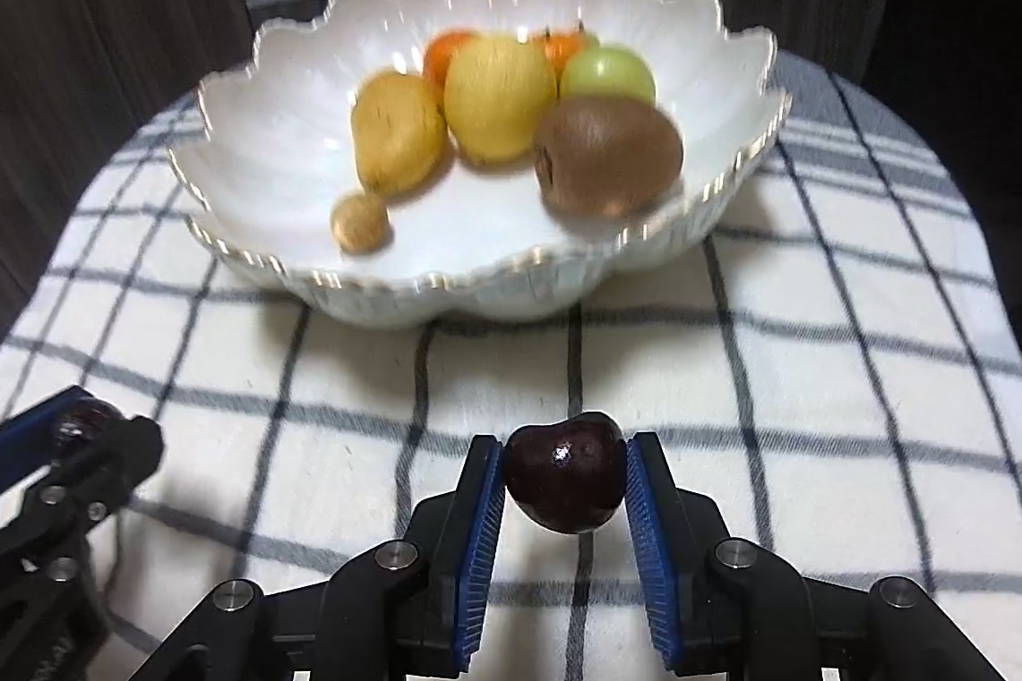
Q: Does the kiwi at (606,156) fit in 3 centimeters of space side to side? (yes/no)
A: no
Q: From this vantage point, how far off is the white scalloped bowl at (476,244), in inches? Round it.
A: I'd say 9 inches.
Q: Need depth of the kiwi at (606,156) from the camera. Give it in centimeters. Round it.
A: I'd estimate 21 centimeters.
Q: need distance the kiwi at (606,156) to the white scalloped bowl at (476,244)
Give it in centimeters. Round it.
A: Close to 7 centimeters.
